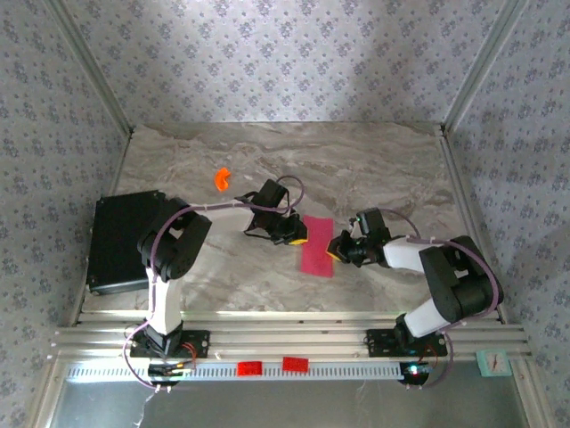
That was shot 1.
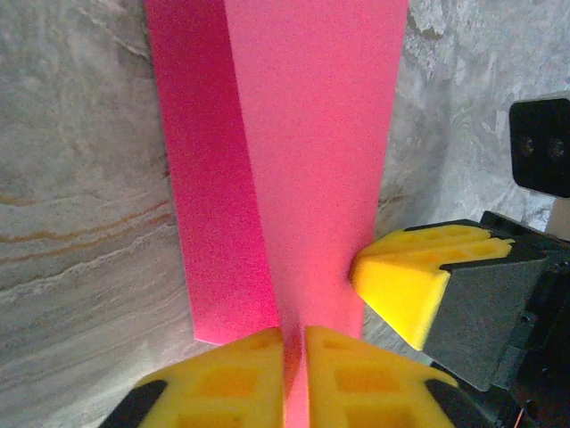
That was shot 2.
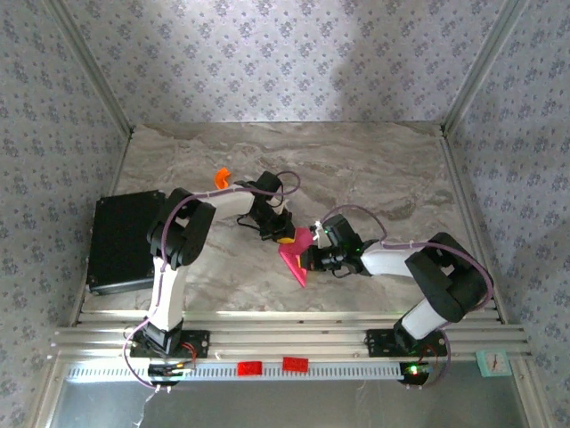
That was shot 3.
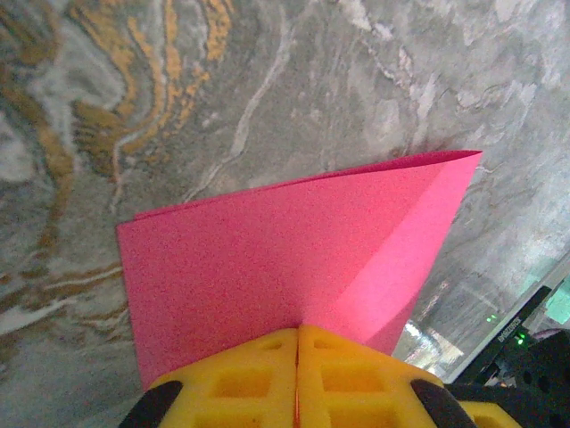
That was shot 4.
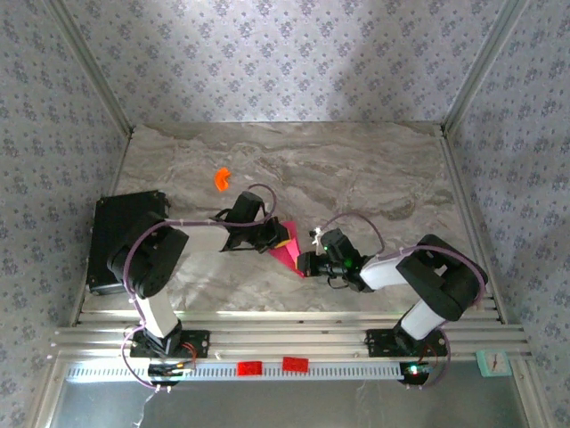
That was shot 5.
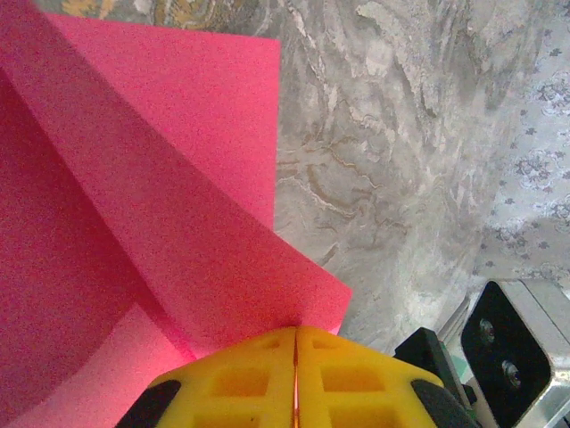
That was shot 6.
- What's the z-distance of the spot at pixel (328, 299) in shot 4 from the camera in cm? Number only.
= 8.9
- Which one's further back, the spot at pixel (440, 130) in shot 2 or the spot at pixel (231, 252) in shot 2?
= spot at pixel (440, 130) in shot 2
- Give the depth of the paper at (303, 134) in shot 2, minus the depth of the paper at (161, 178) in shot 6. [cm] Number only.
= 3.0
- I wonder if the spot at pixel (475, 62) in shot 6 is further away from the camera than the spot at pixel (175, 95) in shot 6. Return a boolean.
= true
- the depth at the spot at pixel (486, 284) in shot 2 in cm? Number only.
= 12.6
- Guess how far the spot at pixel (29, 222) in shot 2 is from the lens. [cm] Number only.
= 6.3
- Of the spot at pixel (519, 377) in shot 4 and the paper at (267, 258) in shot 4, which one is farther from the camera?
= spot at pixel (519, 377) in shot 4
